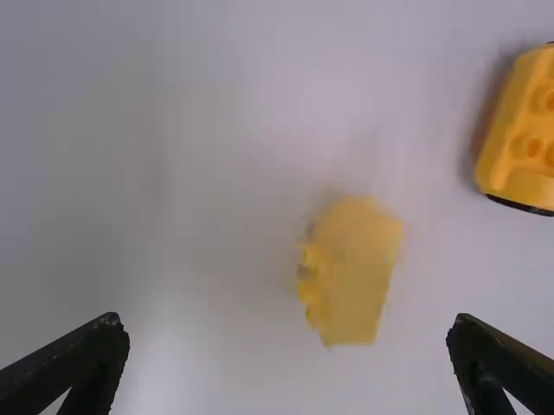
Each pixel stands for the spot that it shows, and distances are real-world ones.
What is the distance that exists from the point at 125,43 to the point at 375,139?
9.1 cm

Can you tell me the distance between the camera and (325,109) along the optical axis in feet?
0.399

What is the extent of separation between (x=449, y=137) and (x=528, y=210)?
40 millimetres

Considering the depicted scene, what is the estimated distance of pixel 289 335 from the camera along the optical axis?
0.151 meters

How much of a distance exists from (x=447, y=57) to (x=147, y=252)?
133mm

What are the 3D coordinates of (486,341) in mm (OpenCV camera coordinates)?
(47, 31, 78)

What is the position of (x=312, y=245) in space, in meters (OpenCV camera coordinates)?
(0.011, 0.014, 0.131)

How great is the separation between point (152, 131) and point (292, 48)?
54mm

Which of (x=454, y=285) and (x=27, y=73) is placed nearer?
(x=27, y=73)

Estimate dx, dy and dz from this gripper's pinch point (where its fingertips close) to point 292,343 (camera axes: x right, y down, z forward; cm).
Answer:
(0.3, 2.6, 5.8)

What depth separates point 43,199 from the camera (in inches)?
4.44

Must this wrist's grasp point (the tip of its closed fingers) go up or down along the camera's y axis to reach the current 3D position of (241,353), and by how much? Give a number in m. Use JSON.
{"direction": "down", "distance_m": 0.029}

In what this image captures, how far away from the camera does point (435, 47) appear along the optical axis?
122mm

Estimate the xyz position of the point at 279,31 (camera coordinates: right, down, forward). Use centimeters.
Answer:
(-0.2, -5.9, 11.0)

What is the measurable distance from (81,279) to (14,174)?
0.140 ft

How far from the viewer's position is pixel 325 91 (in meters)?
0.119

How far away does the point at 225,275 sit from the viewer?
0.443ft

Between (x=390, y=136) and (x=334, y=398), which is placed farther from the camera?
(x=334, y=398)

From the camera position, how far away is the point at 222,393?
155mm

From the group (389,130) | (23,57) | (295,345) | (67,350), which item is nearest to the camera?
(67,350)

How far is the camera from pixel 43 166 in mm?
110

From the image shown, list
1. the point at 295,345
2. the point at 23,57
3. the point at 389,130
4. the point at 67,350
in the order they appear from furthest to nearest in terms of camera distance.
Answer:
the point at 295,345, the point at 389,130, the point at 23,57, the point at 67,350

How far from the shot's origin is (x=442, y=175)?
13.9cm

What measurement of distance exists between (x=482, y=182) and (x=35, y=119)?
157mm

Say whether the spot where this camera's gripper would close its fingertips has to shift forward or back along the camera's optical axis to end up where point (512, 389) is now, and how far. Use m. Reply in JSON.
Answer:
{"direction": "back", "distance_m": 0.025}

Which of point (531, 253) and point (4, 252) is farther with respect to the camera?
point (531, 253)

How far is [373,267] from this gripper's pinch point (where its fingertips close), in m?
0.034
